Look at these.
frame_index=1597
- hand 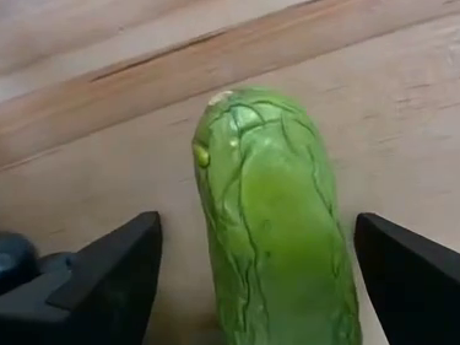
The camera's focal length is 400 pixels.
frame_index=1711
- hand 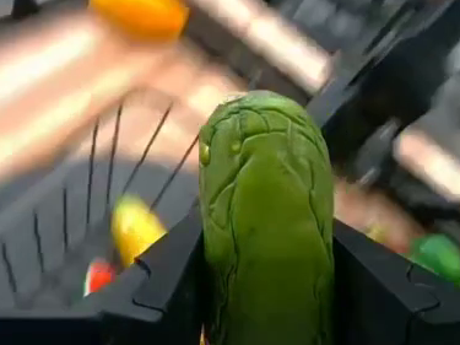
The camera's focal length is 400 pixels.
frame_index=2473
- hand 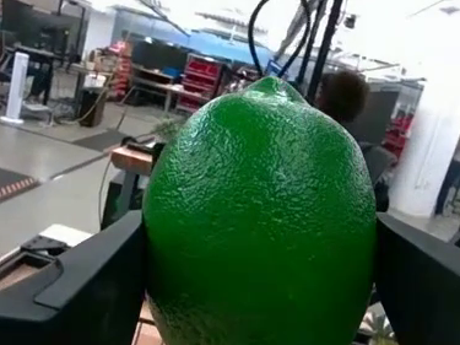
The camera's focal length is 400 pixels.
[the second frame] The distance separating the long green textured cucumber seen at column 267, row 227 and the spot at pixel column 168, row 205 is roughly 12.4 inches.
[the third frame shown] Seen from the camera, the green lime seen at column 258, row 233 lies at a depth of 3.3 inches.
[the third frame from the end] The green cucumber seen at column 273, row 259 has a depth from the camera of 3.3 inches.
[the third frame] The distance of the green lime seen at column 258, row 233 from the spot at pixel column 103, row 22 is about 234.6 inches.
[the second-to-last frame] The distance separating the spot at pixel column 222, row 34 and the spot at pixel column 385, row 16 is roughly 95.8 inches.
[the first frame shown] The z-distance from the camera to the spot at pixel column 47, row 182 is 4.0 inches.
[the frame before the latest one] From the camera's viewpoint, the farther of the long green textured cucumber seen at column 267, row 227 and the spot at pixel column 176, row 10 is the spot at pixel column 176, row 10.
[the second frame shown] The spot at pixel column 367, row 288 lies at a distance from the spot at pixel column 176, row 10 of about 19.7 inches.
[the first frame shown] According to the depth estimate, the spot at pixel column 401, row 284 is 3.3 inches from the camera.
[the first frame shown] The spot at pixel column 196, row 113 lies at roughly 3.7 inches from the camera.
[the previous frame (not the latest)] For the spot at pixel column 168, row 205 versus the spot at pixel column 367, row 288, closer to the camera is the spot at pixel column 367, row 288.
